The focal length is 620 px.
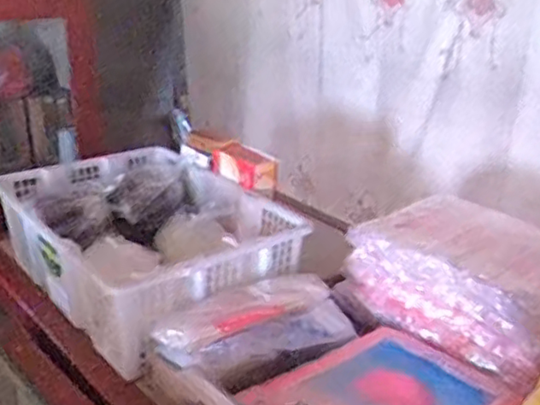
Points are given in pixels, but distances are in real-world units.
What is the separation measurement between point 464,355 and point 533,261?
16.7 centimetres

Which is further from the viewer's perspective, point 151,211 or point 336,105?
point 336,105

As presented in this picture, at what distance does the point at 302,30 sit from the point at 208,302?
127.7cm

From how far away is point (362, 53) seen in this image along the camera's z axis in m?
1.763

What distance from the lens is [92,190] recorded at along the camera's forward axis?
103.8cm

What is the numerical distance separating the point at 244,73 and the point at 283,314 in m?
1.472

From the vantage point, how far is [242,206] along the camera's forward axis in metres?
1.069

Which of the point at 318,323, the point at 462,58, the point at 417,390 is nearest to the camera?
the point at 417,390

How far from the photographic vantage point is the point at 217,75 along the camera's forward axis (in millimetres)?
2239

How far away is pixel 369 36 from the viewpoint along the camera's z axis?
171.7 centimetres

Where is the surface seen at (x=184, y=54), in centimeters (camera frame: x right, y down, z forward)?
(-31.4, -54.3, 227.9)

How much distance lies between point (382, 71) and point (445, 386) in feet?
3.797

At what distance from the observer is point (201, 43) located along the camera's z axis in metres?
2.207

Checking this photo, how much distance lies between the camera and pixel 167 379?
0.780 metres

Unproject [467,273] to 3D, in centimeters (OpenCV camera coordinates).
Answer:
(25.1, 9.0, 79.4)

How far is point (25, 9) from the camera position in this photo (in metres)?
1.595

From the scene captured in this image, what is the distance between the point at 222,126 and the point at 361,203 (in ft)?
2.566

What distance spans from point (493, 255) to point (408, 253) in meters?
0.129

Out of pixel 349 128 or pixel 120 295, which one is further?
pixel 349 128

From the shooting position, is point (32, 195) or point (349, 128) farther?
point (349, 128)

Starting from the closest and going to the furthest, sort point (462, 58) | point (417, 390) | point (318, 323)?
1. point (417, 390)
2. point (318, 323)
3. point (462, 58)

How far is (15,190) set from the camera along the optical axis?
1.073 meters

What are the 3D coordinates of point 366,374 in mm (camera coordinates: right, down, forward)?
(118, 210, 762)
